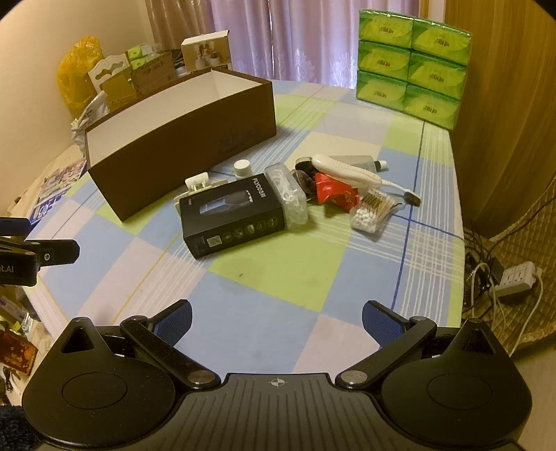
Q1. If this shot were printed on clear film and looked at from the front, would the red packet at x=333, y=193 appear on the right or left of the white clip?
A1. right

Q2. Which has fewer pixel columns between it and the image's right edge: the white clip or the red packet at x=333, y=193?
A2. the red packet

